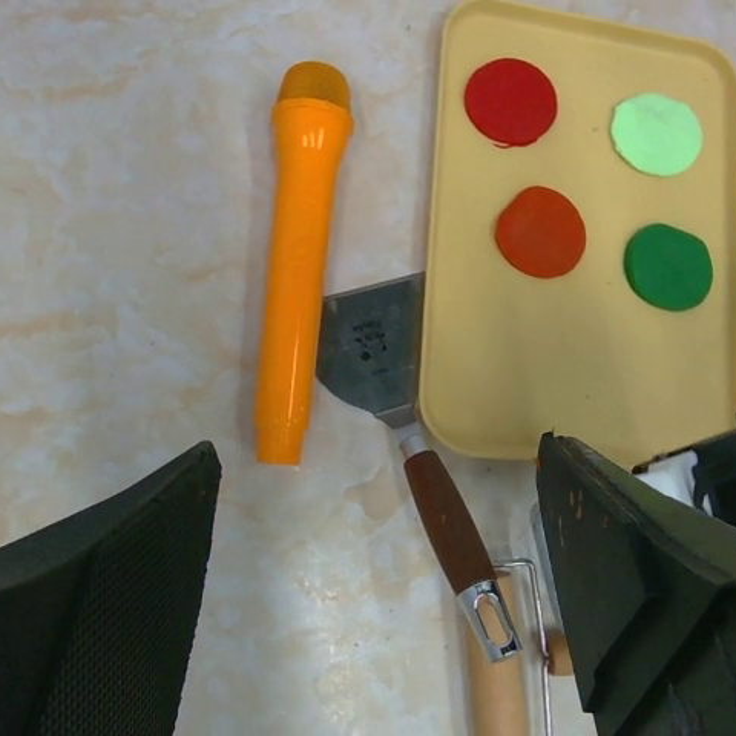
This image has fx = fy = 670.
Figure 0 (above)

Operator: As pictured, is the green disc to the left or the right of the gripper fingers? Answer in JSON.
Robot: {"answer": "right"}
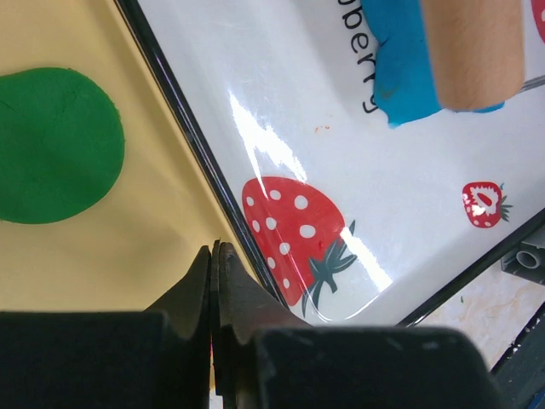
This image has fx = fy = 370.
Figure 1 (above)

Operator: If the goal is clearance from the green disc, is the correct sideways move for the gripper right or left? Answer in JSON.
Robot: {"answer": "right"}
